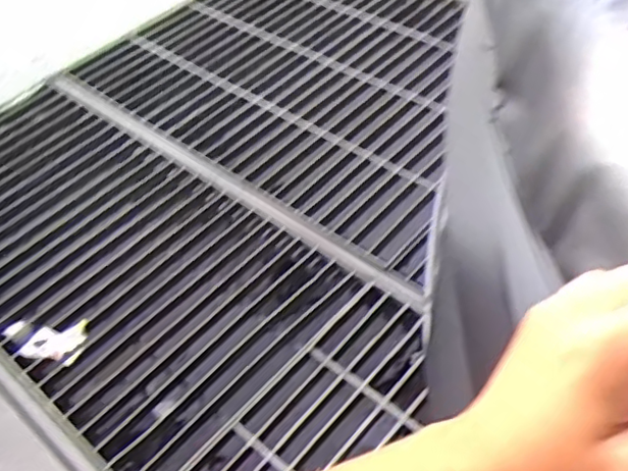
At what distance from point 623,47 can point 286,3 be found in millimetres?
1561

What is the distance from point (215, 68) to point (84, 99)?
334 mm

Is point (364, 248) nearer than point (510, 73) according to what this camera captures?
No

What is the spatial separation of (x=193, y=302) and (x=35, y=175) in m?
0.557

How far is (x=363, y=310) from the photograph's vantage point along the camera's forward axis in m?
1.094

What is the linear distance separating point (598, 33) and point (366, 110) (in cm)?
108.6

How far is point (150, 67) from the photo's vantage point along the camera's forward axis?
164.7 centimetres

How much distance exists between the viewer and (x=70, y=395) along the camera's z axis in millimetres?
1072

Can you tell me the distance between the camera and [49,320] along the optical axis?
3.866ft

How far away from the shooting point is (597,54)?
343 millimetres

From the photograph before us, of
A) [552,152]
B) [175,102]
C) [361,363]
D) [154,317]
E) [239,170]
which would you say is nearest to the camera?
[552,152]

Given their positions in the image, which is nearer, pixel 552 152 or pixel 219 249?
pixel 552 152

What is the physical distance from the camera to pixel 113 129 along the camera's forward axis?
150.6cm

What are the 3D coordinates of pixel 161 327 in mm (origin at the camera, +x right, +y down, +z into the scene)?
(-270, 164, 1129)

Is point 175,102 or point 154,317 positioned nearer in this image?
point 154,317

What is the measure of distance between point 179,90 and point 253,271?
25.29 inches

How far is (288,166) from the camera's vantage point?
4.434ft

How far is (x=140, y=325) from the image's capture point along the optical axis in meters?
1.134

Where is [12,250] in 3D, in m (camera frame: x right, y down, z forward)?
(-0.622, 0.031, 1.338)

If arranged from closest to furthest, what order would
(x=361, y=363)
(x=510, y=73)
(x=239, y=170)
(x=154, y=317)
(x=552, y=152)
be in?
1. (x=552, y=152)
2. (x=510, y=73)
3. (x=361, y=363)
4. (x=154, y=317)
5. (x=239, y=170)

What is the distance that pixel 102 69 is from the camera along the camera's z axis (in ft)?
5.433

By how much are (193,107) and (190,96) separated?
0.150 feet

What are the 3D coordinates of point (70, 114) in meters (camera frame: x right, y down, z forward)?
(-0.598, -0.298, 1.584)
